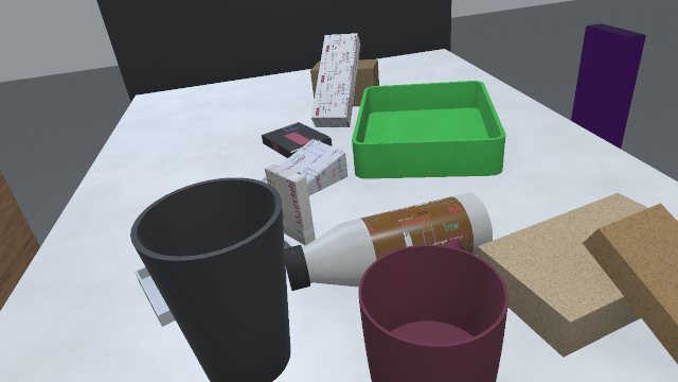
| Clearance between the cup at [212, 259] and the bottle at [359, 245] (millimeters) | 18 |
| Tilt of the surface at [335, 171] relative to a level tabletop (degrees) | 90 |
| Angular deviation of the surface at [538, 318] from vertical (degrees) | 0 |
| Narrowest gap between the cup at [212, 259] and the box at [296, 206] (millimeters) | 80 |
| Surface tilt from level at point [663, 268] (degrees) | 28 |
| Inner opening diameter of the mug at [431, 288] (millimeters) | 72 |
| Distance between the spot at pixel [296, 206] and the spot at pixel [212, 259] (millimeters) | 165 |
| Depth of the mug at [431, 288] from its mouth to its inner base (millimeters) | 58 |
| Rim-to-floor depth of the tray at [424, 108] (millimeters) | 34 |
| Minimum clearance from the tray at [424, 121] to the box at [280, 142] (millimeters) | 34 |
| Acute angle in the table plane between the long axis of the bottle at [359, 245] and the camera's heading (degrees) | 78 |
